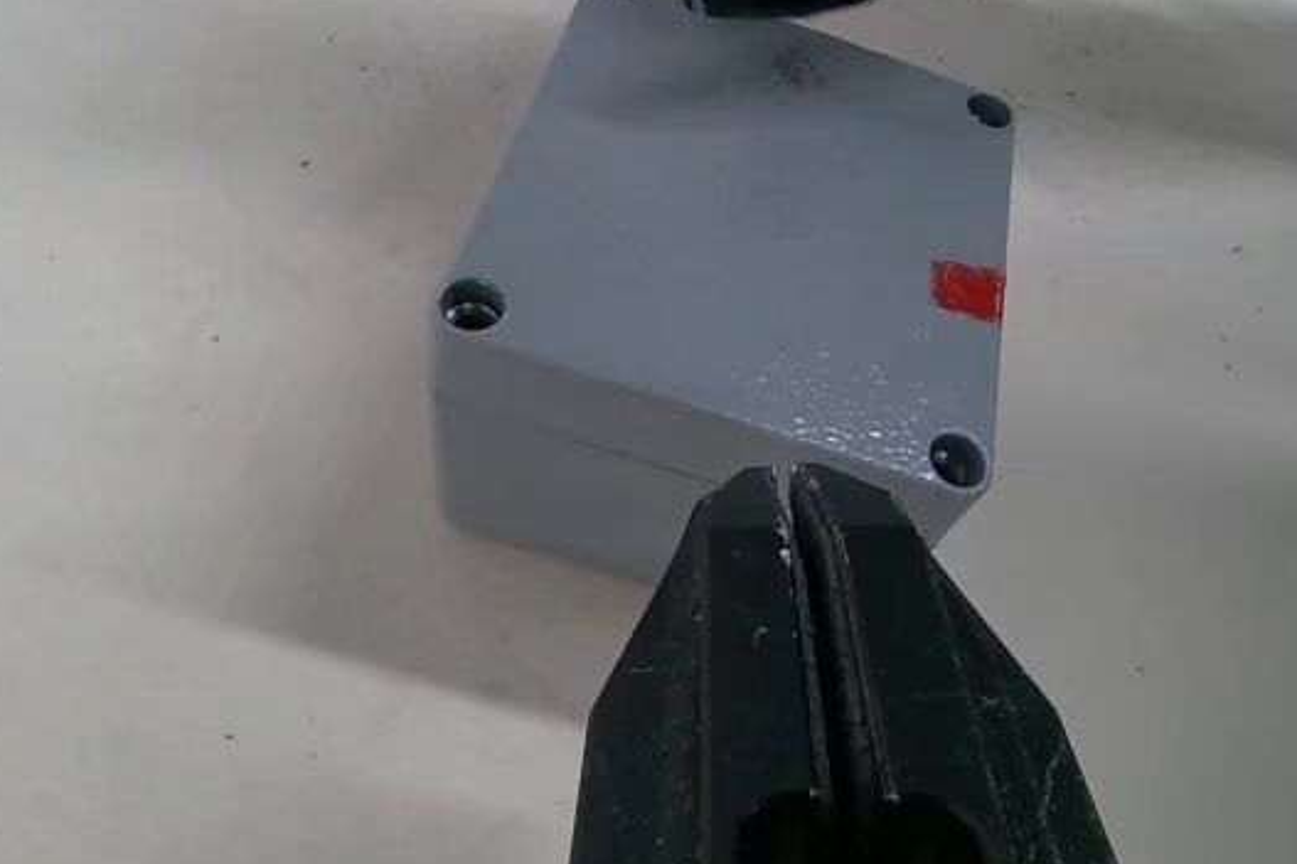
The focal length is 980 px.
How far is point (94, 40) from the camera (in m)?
0.184
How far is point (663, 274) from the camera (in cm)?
12.4
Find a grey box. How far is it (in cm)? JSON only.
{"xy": [732, 259], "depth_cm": 12.8}
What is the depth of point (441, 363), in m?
0.118
